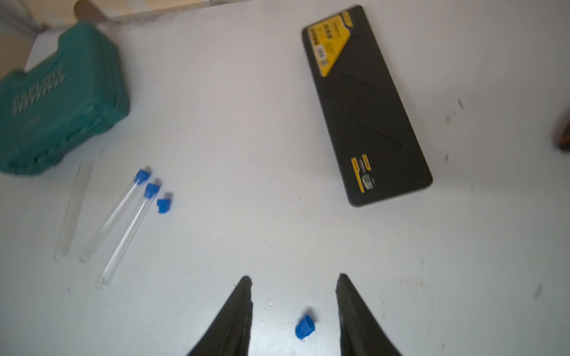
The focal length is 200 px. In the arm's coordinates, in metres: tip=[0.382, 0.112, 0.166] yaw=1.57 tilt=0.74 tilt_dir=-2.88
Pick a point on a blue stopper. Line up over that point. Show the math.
Blue stopper: at (305, 327)
Spot straight below the gripper: (320, 251)
Offset right in the picture ≈ -0.017 m
Offset up in the picture ≈ -0.074 m
Picture right, in the arm's axes = (cos(yaw), sin(yaw)) = (cos(1.57), sin(1.57)) = (0.001, 1.000)
Picture up, in the arm's axes = (-sin(yaw), cos(yaw)) = (-1.000, 0.001)
Move = offset right × picture right + offset up × picture up = -0.017 × (0.001, 1.000) + (-0.074) × (-1.000, 0.001) = (0.074, -0.017) m
Target = tip + move = (0.382, 0.112) + (0.074, -0.017) = (0.456, 0.095) m
Length of the move = √(0.074² + (-0.017)²) = 0.076 m
Lined up before the move (within 0.02 m)? 0.076 ≥ 0.02, so no
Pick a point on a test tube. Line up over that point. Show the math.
Test tube: at (96, 241)
Spot straight below the gripper: (320, 251)
Offset right in the picture ≈ -0.359 m
Offset up in the picture ≈ 0.002 m
Picture right, in the arm's axes = (cos(yaw), sin(yaw)) = (cos(1.57), sin(1.57)) = (0.001, 1.000)
Picture up, in the arm's axes = (-sin(yaw), cos(yaw)) = (-1.000, 0.001)
Move = offset right × picture right + offset up × picture up = -0.359 × (0.001, 1.000) + 0.002 × (-1.000, 0.001) = (-0.002, -0.359) m
Target = tip + move = (0.382, 0.112) + (-0.002, -0.359) = (0.380, -0.247) m
Length of the move = √((-0.002)² + (-0.359)²) = 0.359 m
Lined up before the move (within 0.02 m)? 0.359 ≥ 0.02, so no
